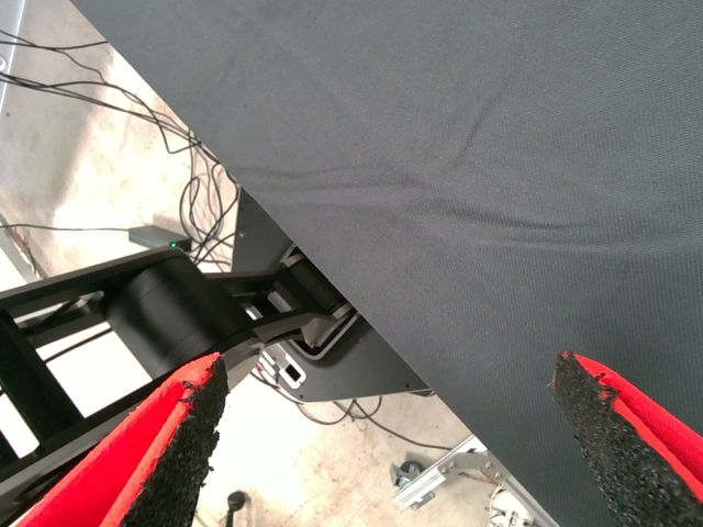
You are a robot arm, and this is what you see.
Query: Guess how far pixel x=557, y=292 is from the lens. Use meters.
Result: 0.165
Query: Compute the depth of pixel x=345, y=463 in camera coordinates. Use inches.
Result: 59.3
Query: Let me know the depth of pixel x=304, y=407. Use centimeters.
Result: 154.9
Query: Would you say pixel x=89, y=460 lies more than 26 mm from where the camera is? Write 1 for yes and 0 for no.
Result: 1
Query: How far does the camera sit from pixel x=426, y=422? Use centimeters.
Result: 132.2
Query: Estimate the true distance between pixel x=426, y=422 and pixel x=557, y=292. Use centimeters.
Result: 125.5
